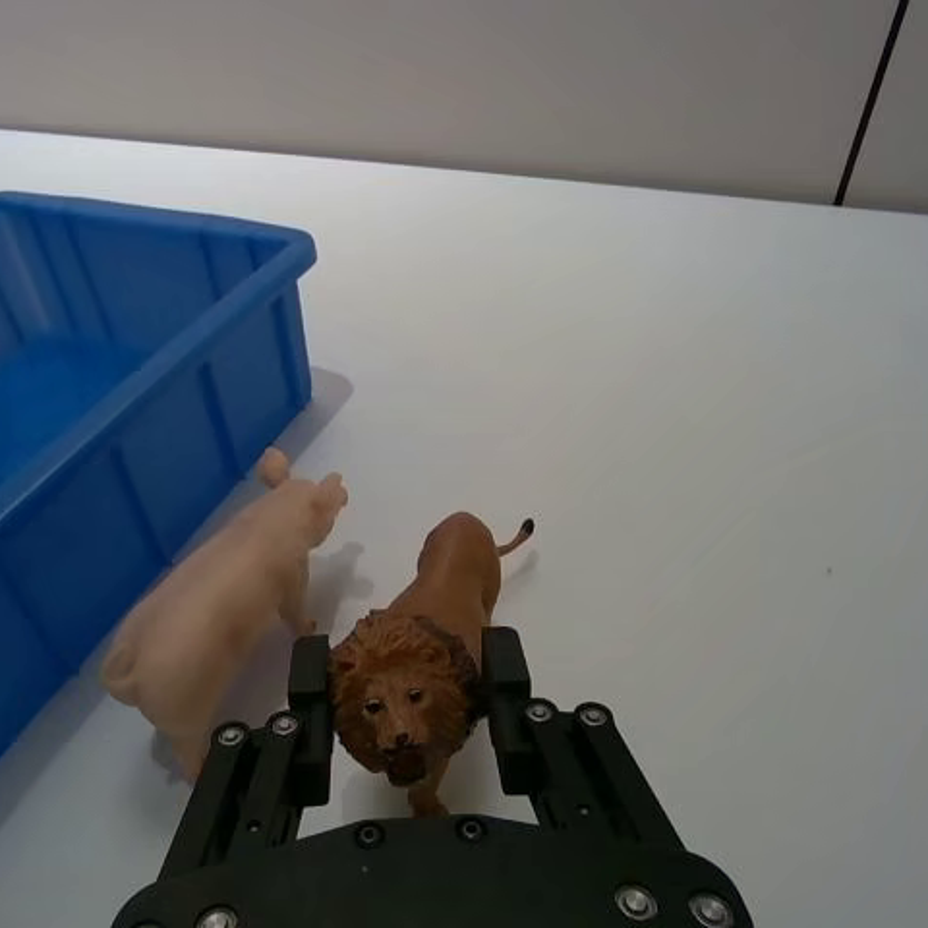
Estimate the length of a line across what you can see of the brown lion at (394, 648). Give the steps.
Physical size ≈ 2.9 cm
Edges: (347, 634), (475, 672)
Apparent size = √((475 - 347)² + (672 - 634)²) = 134 px
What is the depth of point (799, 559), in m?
0.251
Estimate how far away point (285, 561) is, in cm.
21.6
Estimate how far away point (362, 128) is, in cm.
53.6
